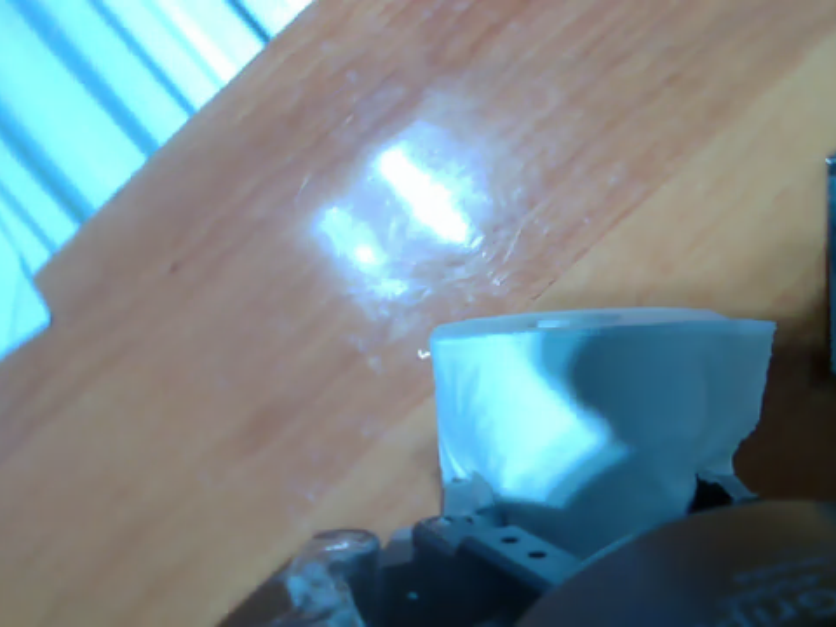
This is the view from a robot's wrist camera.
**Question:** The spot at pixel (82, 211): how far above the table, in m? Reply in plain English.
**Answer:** The spot at pixel (82, 211) is 0.000 meters above the table.

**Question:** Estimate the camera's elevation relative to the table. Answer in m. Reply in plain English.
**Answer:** The lens's height over the table is 0.366 meters.

